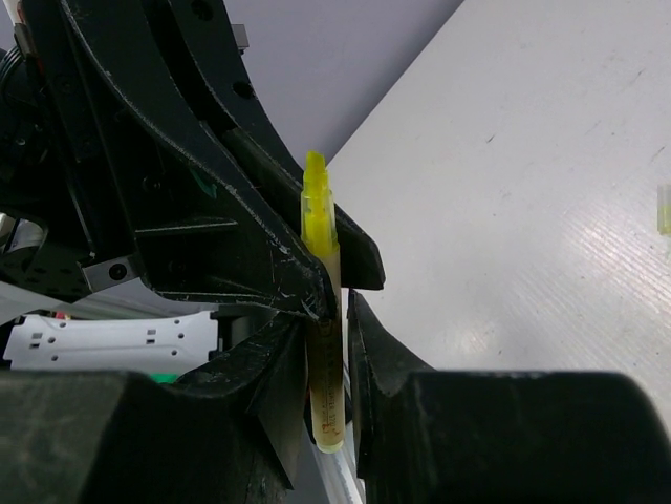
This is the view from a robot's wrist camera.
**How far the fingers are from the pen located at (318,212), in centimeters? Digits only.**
4.9

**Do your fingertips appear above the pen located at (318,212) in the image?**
no

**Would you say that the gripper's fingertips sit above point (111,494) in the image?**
yes

